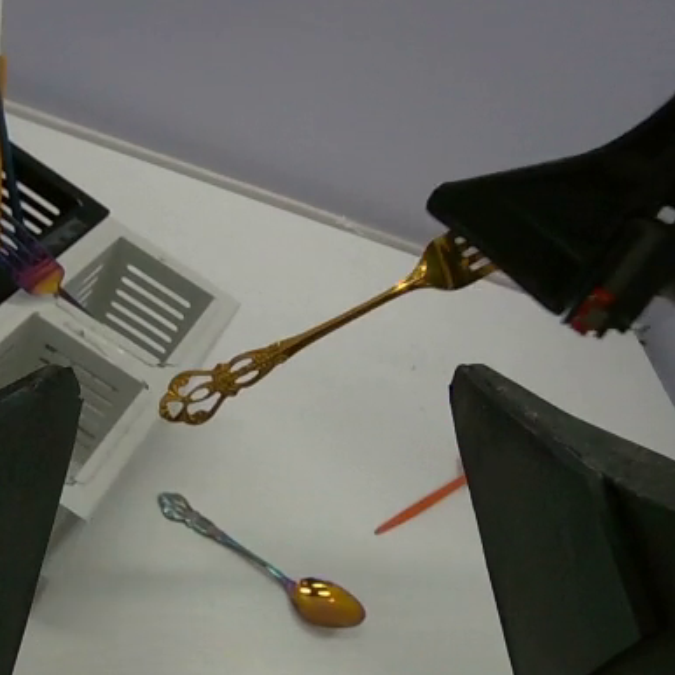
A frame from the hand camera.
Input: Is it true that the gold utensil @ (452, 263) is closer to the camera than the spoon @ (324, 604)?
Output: yes
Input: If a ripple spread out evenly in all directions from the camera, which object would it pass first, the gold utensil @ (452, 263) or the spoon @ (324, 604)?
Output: the gold utensil
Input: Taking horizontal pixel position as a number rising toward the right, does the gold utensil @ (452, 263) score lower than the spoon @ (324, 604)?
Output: no
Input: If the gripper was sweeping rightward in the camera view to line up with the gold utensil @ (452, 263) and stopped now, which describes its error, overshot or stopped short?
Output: stopped short
